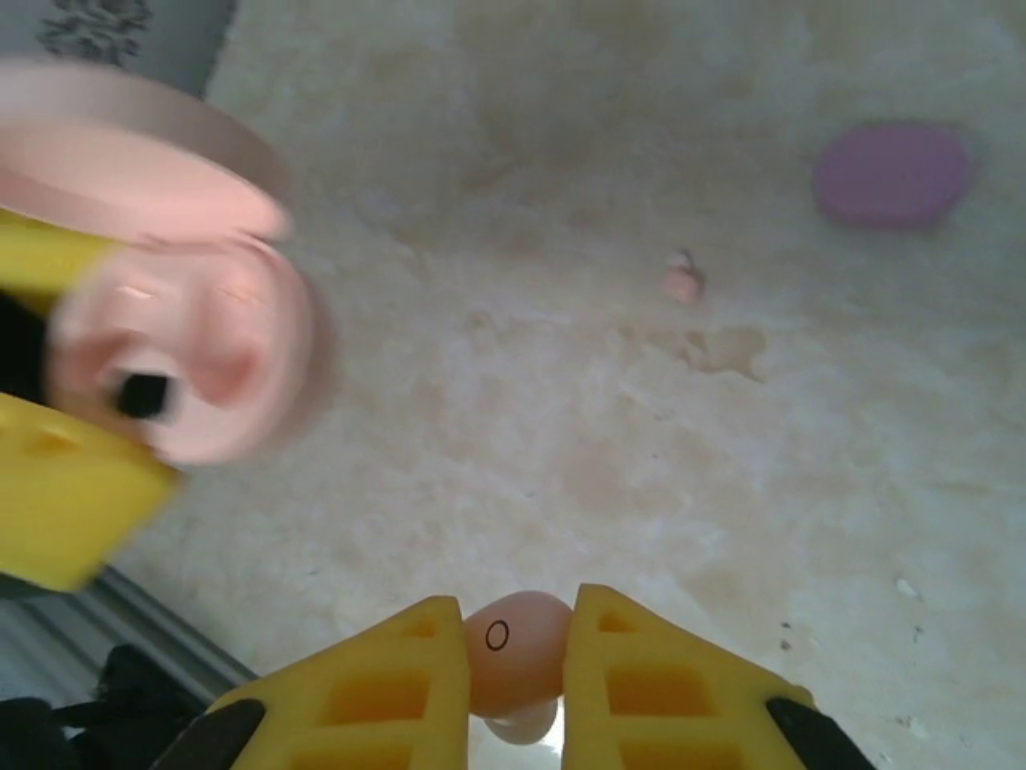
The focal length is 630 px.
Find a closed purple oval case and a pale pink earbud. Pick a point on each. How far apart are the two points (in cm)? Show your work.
Closed purple oval case: pixel (893, 175), depth ≈ 27.3 cm
Pale pink earbud: pixel (513, 650), depth ≈ 8.9 cm
Difference across the image ≈ 21.2 cm
Depth difference = 27.3 - 8.9 = 18.4 cm
Total distance = √(difference across the image² + depth difference²) = √(21.2² + 18.4²) = 28.1 cm
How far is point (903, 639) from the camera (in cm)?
25.8
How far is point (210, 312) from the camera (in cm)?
11.0
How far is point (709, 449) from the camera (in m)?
0.31
